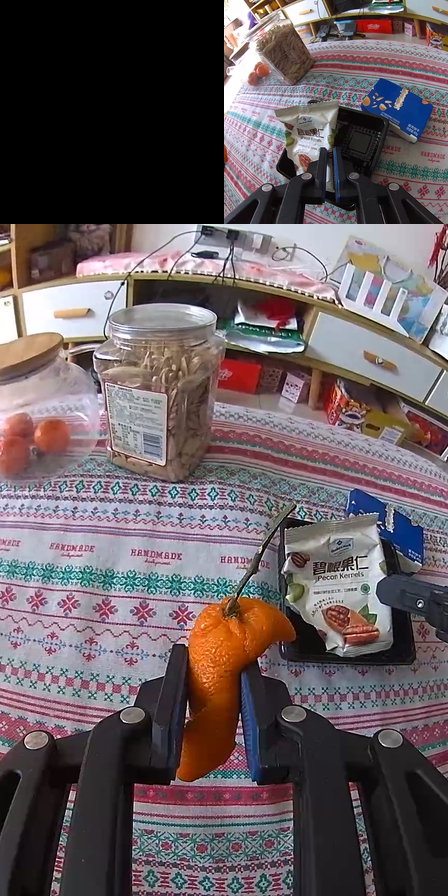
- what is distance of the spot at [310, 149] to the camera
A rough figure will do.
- 119 mm.
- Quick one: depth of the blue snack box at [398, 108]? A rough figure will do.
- 136 mm.
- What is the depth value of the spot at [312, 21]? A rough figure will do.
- 676 mm.
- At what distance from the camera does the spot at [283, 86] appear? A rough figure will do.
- 252 mm.
